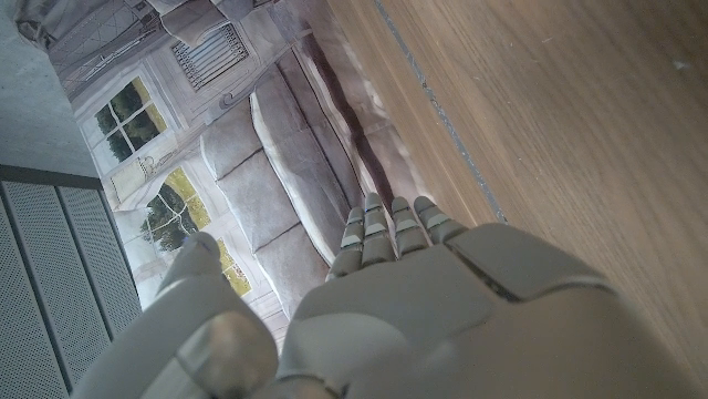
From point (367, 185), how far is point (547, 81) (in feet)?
1.433

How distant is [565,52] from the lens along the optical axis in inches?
5.90

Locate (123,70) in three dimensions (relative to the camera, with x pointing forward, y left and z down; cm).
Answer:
(71.5, 65.4, -36.2)

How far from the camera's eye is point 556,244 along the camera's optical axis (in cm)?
24.2

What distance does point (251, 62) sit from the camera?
2.276 ft

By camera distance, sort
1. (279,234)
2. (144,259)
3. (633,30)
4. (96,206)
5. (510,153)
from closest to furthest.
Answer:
(633,30)
(510,153)
(279,234)
(144,259)
(96,206)

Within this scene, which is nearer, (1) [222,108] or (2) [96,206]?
(1) [222,108]

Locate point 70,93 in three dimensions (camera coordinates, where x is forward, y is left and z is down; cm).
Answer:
(73.5, 83.1, -30.8)

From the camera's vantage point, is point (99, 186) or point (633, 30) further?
point (99, 186)

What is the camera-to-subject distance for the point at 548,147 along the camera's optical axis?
197mm

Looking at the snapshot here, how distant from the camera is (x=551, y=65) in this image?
16.3cm

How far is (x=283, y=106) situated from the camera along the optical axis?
591 mm

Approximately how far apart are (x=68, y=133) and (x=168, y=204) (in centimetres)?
95.0

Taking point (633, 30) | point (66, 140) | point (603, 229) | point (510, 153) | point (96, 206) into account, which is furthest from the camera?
point (96, 206)

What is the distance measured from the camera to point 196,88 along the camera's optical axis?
701mm

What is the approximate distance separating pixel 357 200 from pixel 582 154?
1.467 feet

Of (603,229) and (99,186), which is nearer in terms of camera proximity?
(603,229)

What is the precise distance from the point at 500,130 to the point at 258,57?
0.683m

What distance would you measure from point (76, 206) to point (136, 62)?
3.317 ft

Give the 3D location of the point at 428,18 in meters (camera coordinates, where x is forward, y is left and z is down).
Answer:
(0.266, -0.087, -0.187)

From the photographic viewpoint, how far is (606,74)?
5.31 inches

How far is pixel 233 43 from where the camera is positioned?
696 millimetres

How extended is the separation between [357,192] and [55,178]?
1612 millimetres
